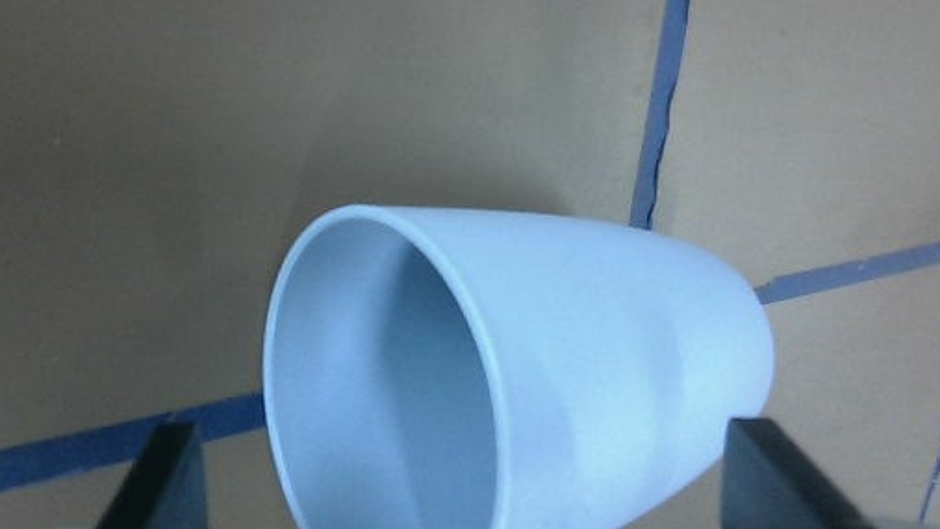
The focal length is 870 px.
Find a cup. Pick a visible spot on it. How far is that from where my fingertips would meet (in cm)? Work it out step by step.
Where the fingertips would meet: at (461, 442), depth: about 15.9 cm
Cup: at (497, 383), depth: about 13.8 cm
Ahead = object depth - fingertip depth = 13.8 - 15.9 = -2.1 cm
Right of the fingertips: about 0.4 cm
Down from the fingertips: about -1.4 cm
Straight-line distance = sqrt(ahead^2 + right^2 + down^2) = sqrt((-2.1)^2 + 0.4^2 + (-1.4)^2) = 2.6 cm
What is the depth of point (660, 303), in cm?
17.6
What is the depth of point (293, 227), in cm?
19.4
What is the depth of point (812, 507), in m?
0.113
